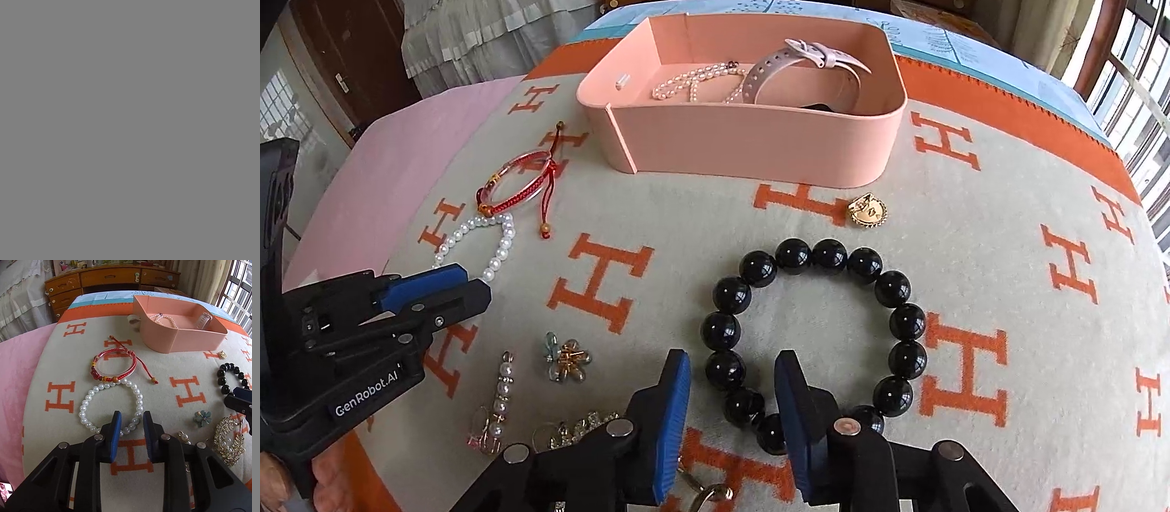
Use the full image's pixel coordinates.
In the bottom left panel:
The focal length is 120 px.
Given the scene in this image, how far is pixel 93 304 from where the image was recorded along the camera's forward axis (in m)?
0.270

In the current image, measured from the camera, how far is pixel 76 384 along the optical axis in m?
0.153

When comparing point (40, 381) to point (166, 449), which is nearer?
point (166, 449)

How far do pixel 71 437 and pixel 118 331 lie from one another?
188 mm

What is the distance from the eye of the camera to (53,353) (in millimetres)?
182

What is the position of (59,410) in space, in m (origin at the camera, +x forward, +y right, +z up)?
(0.135, -0.086, -0.032)

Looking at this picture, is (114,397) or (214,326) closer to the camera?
(114,397)

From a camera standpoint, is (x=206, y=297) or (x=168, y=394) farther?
(x=206, y=297)

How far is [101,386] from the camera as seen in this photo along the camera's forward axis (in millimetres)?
148

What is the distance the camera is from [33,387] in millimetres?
150

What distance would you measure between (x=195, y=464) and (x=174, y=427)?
0.256 ft

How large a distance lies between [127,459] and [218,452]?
11.9 centimetres

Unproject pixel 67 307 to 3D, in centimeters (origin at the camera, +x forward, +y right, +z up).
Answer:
(85.9, -57.7, 73.6)

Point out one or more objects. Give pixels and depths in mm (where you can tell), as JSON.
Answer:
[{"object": "red cord bracelet", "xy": [114, 366]}, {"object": "small green flower charm", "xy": [203, 418], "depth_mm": 118}, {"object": "white pearl bracelet", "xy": [110, 407]}, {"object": "pink watch", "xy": [204, 321], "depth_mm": 154}, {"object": "pearl necklace", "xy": [165, 319]}, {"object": "pink box", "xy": [182, 341], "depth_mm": 159}]

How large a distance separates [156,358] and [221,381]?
11.3cm

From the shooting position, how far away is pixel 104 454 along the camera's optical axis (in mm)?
66

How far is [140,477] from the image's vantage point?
0.100m

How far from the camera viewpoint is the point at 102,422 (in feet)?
0.427
